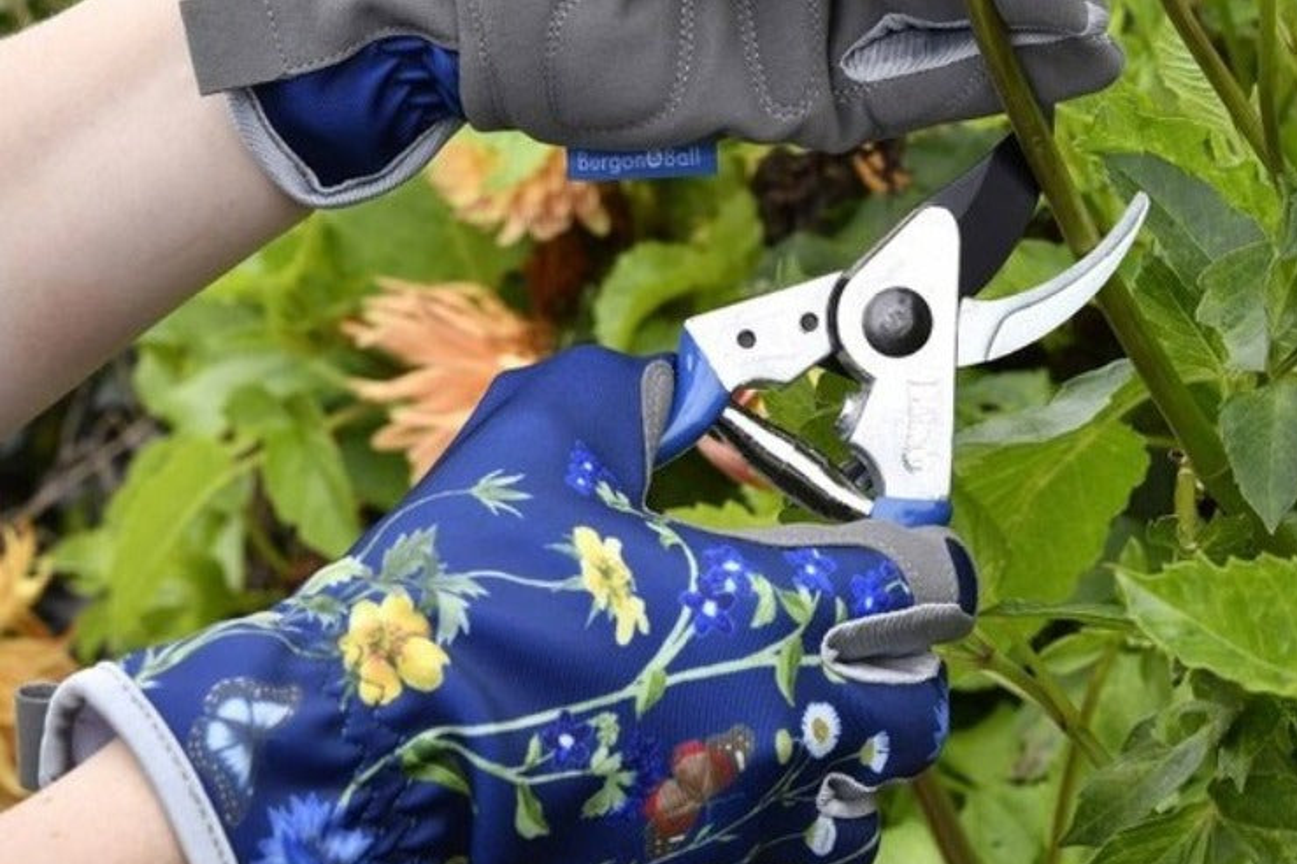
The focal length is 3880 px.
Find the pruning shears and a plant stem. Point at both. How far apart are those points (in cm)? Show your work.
Pruning shears: pixel (887, 345), depth ≈ 94.3 cm
Plant stem: pixel (1078, 209), depth ≈ 91.8 cm
Gap across the image ≈ 5.6 cm
Depth gap = 94.3 − 91.8 = 2.5 cm
Distance = √(gap across the image² + depth gap²) = √(5.6² + 2.5²) = 6.1 cm
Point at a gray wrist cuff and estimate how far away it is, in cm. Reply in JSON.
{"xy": [197, 840], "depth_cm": 85.7}
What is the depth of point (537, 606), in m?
0.893
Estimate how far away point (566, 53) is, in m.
1.012
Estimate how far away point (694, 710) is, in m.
0.902
